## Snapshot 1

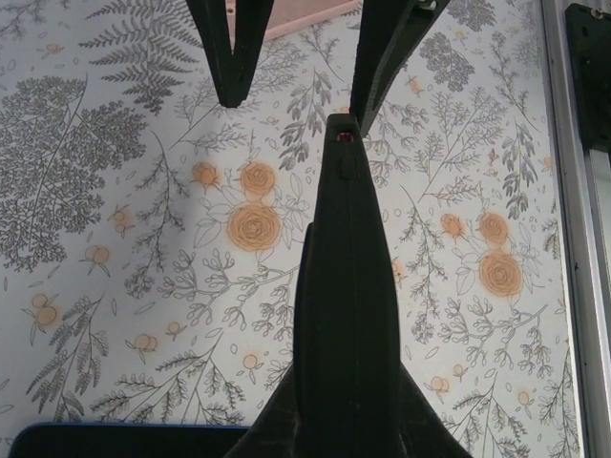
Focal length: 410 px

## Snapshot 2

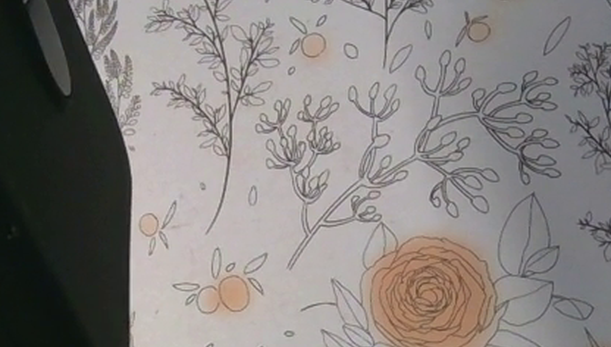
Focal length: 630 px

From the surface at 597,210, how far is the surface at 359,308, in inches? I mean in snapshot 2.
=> About 3.0 inches, straight-line.
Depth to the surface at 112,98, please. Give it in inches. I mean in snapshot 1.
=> Roughly 13.1 inches from the viewpoint.
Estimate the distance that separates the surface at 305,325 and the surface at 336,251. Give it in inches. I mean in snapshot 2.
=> About 1.1 inches.
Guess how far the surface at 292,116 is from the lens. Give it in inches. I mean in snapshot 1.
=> About 13.9 inches.
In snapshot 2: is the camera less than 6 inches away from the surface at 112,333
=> yes
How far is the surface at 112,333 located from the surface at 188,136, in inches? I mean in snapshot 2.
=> 6.7 inches or so.
